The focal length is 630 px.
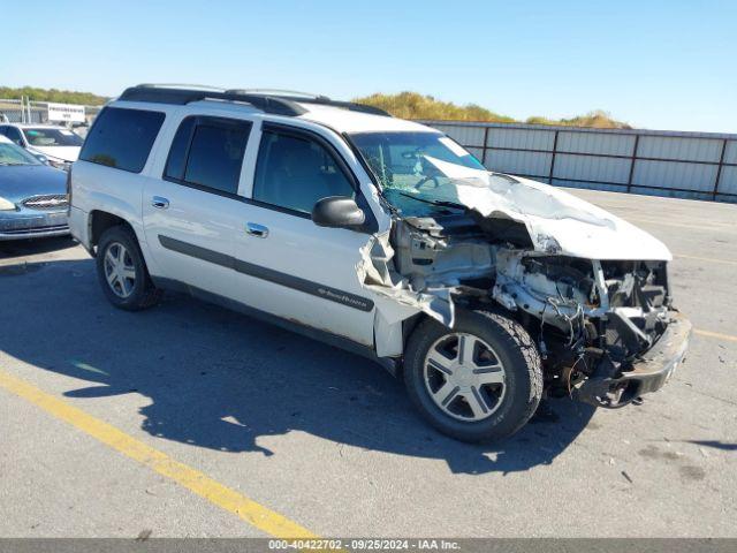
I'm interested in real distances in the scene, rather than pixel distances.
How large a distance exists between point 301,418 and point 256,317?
3.53ft

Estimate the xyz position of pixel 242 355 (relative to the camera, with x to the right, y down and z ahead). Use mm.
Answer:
(-977, 611, 4848)

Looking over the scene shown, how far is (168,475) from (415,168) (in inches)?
101

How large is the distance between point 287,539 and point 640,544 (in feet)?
5.26

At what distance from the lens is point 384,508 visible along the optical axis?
304cm

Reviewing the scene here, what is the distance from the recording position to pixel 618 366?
11.4 feet

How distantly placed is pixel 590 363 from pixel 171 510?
235 cm

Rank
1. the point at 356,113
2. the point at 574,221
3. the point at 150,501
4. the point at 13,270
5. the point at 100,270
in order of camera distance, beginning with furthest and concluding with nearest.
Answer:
the point at 13,270 → the point at 100,270 → the point at 356,113 → the point at 574,221 → the point at 150,501

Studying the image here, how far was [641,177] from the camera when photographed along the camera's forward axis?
23.9 metres

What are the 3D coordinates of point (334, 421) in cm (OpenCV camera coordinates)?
(-21, 90, 389)

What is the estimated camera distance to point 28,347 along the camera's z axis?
486 centimetres

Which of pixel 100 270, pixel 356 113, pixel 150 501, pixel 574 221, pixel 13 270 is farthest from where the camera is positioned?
pixel 13 270

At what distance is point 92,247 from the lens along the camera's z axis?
5906mm

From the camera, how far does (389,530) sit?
2.88m

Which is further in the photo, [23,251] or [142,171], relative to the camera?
[23,251]

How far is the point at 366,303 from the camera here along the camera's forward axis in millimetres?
3871

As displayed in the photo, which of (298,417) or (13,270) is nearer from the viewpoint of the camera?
(298,417)

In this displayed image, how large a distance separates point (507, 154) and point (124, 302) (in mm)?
23374

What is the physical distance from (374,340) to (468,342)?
62 centimetres

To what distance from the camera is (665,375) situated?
3504 millimetres

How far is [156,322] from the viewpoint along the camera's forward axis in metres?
5.51

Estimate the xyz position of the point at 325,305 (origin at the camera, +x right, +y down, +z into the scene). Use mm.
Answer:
(-284, 193, 4109)

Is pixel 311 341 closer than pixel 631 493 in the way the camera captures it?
No
